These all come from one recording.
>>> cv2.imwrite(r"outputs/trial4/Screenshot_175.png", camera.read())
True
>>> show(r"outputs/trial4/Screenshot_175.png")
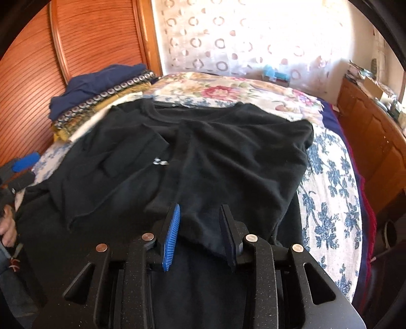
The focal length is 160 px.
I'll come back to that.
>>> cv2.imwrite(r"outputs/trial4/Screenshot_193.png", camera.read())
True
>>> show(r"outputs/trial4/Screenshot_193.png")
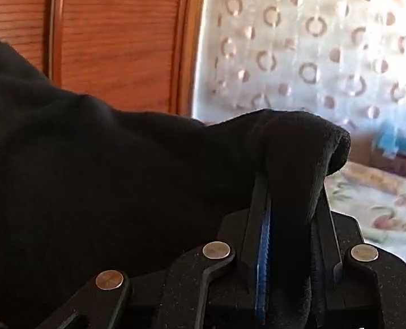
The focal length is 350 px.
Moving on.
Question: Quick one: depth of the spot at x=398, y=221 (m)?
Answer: It's about 1.162 m away.

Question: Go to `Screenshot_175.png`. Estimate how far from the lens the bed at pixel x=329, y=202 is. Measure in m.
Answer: About 0.138 m from the camera.

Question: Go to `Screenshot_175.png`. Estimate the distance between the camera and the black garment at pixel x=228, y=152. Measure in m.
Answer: 0.191 m, roughly.

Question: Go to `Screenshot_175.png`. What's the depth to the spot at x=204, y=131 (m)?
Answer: Around 0.213 m.

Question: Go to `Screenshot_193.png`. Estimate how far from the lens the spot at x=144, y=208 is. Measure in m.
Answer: It's roughly 0.160 m from the lens.

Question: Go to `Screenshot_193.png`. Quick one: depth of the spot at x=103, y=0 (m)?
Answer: Somewhere near 1.125 m.

